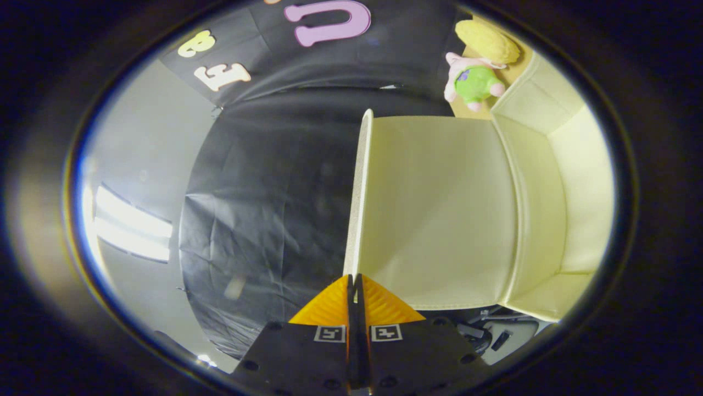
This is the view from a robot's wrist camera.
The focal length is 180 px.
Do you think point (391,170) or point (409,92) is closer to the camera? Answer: point (391,170)
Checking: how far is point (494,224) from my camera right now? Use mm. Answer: 182
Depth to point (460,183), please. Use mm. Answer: 201
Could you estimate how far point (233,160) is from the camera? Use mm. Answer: 663
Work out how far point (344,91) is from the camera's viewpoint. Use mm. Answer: 694
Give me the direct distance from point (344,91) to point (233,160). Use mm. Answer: 634
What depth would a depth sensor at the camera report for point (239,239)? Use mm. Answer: 583
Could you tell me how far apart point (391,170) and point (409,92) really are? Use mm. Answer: 778
